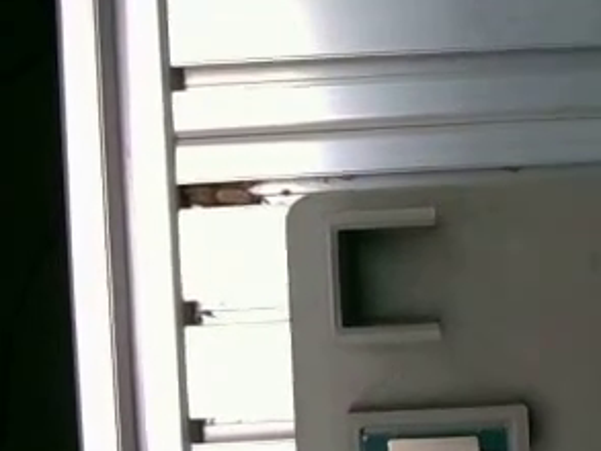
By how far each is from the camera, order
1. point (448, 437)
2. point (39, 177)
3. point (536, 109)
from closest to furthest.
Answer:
point (448, 437)
point (536, 109)
point (39, 177)

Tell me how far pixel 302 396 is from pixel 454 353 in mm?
52

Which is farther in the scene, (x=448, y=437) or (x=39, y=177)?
(x=39, y=177)

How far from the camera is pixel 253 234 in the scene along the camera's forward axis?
0.920 ft

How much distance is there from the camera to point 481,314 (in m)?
0.263

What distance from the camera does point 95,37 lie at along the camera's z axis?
288 mm

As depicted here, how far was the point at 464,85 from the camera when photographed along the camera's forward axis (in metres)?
0.275

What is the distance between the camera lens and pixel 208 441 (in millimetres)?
281

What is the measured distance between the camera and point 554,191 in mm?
263

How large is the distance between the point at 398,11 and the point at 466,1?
0.077 feet

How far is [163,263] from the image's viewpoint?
283 millimetres

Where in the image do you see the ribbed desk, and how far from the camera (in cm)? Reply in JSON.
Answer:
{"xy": [573, 5], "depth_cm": 27.1}

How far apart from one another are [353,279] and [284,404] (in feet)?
0.167

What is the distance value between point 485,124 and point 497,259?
0.153ft

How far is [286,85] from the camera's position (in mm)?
283

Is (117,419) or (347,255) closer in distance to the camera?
(347,255)

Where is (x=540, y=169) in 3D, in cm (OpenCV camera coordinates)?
(8.2, -1.9, 27.1)

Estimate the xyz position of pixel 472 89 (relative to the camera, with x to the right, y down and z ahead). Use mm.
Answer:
(59, -46, 274)
